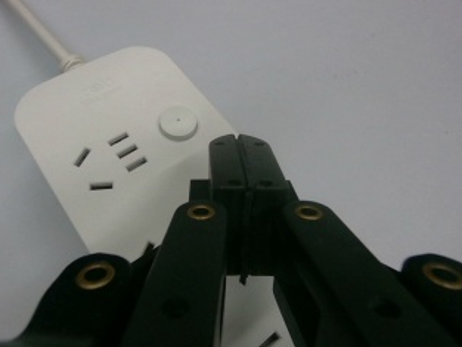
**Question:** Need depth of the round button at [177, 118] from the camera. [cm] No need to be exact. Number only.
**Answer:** 12

